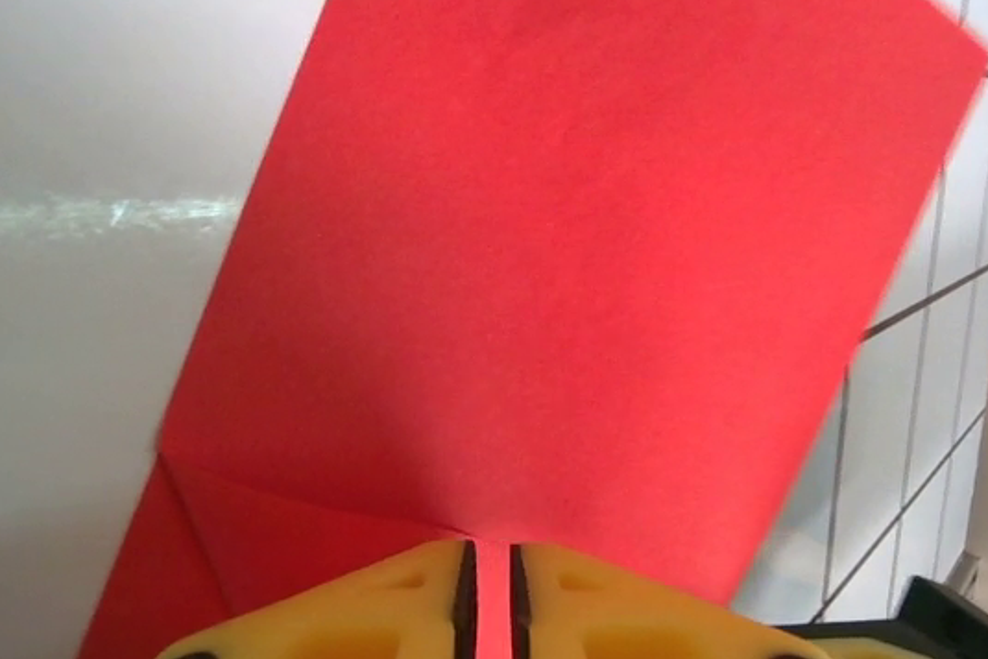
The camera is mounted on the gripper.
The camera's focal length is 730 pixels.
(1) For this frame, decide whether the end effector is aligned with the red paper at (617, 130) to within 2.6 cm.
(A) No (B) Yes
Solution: (A) No
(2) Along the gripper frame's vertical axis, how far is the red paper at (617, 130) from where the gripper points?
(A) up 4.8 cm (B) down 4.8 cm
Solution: (A) up 4.8 cm
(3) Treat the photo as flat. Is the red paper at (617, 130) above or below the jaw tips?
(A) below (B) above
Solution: (B) above
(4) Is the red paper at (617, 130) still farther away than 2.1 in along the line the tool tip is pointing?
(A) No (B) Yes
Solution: (A) No
